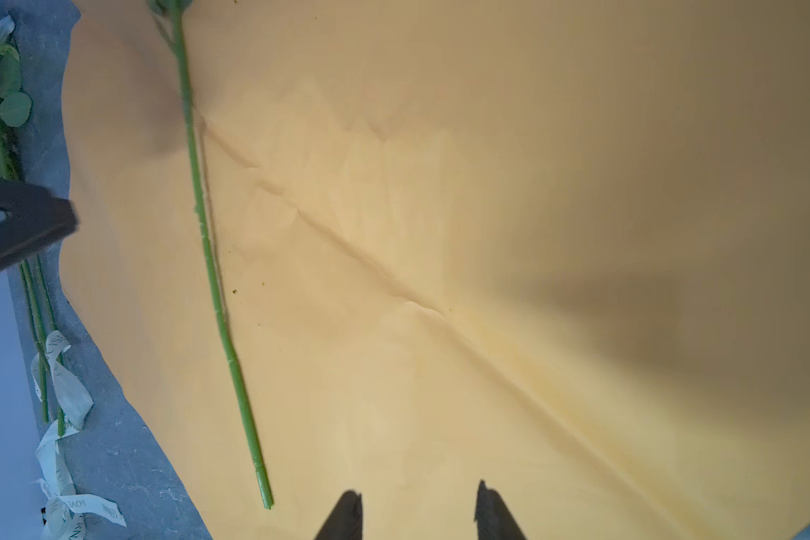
Question: To open up the sideways distance to the stem at (184, 69), should the arm shift left or right as seen by the wrist camera?
Answer: right

Question: Which way must the camera pan, right or left, for the stem at (184, 69) to leave the frame without ever passing the middle?
Answer: right

